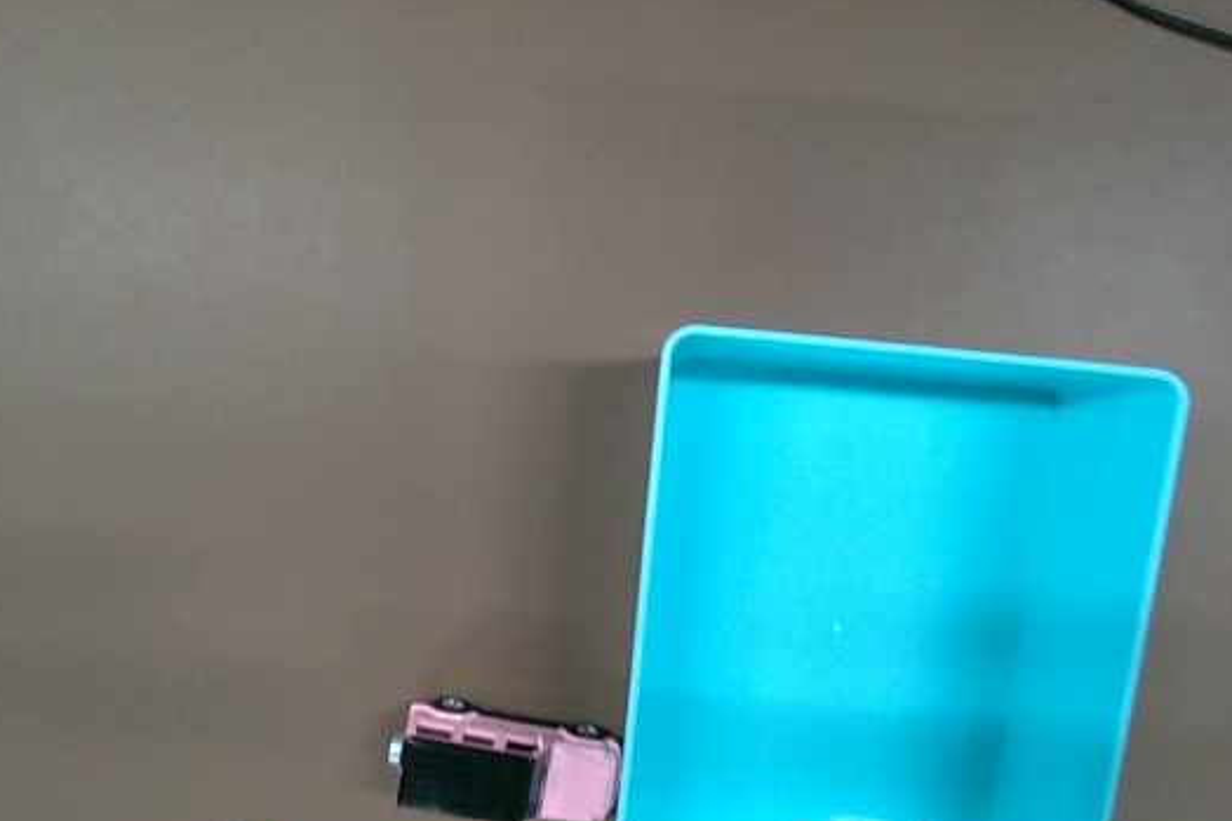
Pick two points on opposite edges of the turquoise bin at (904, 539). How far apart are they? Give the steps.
True span ≈ 23.6 cm
Opposite edges: (636, 645), (1132, 694)
Apparent span = sqrt((1132 - 636)^2 + (694 - 645)^2) = 498 px
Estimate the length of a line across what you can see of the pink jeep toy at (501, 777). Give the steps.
True span ≈ 5.2 cm
Opposite edges: (494, 818), (513, 717)
Apparent span = sqrt((513 - 494)^2 + (818 - 717)^2) = 103 px
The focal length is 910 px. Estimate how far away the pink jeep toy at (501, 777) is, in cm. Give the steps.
Depth = focal length * true span / apparent span = 910 * 5.2 / 103 = 45.9 cm
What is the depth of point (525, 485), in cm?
49.0
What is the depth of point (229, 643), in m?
0.501
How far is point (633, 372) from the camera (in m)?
0.482
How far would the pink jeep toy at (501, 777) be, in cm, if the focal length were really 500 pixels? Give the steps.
Depth = focal length * true span / apparent span = 500 * 5.2 / 103 = 25.2 cm
